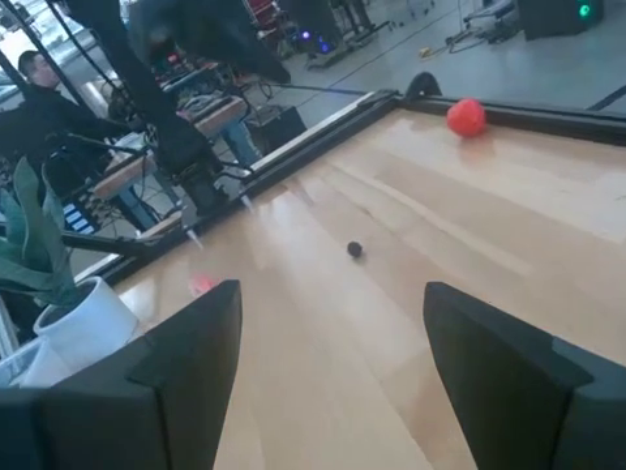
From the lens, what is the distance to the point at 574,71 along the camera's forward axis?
2.33m

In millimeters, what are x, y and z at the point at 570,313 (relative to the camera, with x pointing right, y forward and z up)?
(160, 265, -49)

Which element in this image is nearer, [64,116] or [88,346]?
[88,346]

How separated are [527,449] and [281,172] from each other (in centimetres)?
69.0

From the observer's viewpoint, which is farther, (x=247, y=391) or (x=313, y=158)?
(x=313, y=158)

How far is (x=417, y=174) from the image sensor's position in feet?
1.69

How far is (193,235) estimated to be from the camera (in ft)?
2.31

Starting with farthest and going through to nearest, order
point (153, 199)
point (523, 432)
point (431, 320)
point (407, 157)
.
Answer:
1. point (153, 199)
2. point (407, 157)
3. point (431, 320)
4. point (523, 432)

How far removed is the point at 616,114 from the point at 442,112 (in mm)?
258

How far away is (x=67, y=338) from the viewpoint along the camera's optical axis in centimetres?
47.4

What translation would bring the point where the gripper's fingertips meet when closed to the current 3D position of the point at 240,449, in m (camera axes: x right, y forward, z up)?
(-0.059, 0.190, -0.136)

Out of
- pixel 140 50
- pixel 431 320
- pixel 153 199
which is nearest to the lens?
pixel 431 320

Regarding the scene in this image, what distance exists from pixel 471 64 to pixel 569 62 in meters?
0.88

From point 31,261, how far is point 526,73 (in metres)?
2.89

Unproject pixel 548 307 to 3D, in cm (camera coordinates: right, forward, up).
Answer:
(15.2, 27.6, -4.7)

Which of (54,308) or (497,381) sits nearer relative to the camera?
(497,381)

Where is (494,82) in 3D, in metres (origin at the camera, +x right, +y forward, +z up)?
(1.171, 2.735, 0.981)

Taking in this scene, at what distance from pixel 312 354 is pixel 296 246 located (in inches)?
7.50

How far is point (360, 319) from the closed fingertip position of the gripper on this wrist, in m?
0.25

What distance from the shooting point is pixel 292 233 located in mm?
548

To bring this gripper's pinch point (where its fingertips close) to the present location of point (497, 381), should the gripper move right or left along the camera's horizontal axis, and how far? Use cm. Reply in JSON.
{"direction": "right", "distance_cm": 2.5}

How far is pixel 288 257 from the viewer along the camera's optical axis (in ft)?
1.65

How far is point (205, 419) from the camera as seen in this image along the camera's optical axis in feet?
0.25

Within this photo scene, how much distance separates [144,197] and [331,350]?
5.879 ft

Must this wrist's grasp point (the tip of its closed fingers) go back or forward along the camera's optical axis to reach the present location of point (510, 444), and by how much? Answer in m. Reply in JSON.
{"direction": "back", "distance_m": 0.038}

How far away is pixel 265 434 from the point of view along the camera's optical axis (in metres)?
0.30

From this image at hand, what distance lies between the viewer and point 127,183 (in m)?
1.84
